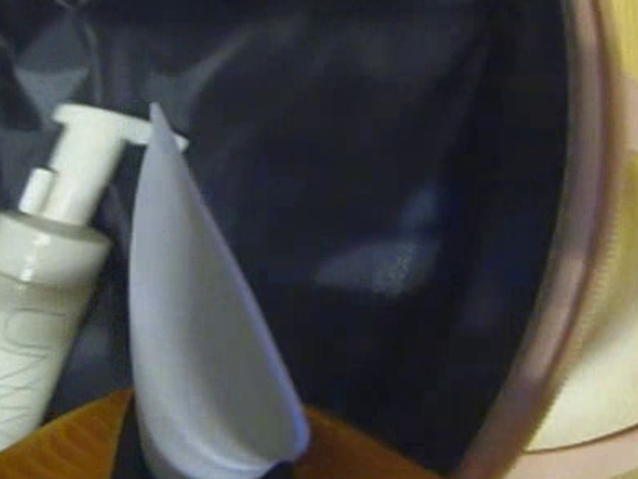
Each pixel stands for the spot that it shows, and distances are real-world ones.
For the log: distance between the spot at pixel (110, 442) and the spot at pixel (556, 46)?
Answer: Best guess: 6.9in.
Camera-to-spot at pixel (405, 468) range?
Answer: The camera is 4.1in from the spot at pixel (405, 468).
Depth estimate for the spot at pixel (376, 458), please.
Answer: It's roughly 4.4in from the lens.
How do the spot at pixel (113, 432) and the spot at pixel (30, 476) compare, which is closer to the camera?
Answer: The spot at pixel (30, 476), I think.
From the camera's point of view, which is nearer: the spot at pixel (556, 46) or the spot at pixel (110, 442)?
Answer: The spot at pixel (110, 442) is closer to the camera.
